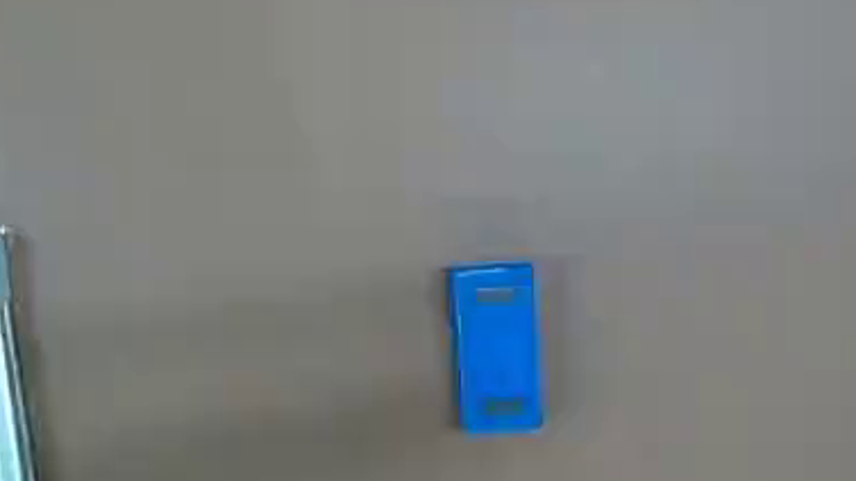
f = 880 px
the blue eraser measured length: 0.110 m
the blue eraser width estimate: 0.052 m
the blue eraser camera depth: 0.557 m
